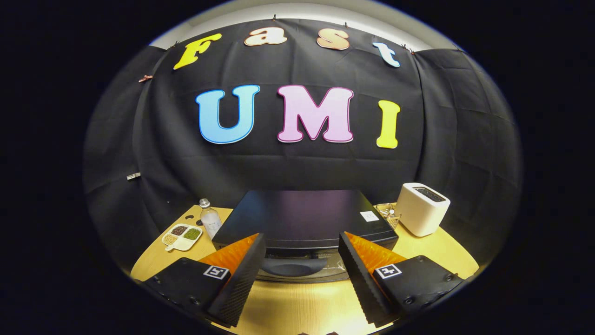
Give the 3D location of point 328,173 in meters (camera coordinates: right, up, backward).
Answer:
(0.130, 0.000, -0.743)

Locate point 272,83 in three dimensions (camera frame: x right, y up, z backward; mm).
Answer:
(-139, 485, -582)

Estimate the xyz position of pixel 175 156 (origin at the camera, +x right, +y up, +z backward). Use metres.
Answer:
(-0.635, 0.099, -0.568)

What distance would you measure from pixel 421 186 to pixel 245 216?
62.3cm

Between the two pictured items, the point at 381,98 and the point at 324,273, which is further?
the point at 381,98

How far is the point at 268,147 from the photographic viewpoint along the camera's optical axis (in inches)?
26.59

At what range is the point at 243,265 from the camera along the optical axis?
0.079 m

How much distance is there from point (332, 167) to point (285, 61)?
67.3cm

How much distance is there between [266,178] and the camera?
0.713m

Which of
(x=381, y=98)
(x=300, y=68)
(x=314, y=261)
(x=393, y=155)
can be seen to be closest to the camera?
(x=314, y=261)

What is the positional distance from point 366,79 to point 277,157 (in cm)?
69.1

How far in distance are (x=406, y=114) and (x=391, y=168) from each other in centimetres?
40.1

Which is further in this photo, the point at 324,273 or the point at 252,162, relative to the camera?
the point at 252,162

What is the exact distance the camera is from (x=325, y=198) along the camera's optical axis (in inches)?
14.27

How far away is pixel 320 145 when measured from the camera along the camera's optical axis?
2.298ft

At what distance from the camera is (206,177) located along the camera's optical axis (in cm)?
65.3

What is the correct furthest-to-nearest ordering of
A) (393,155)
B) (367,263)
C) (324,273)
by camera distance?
(393,155) > (324,273) > (367,263)

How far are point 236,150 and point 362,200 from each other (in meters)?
0.585

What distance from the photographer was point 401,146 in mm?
758

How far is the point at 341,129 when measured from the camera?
68.7 cm

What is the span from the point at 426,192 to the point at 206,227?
74.1 cm

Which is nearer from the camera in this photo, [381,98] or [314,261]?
[314,261]

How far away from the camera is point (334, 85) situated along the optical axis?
0.617 meters
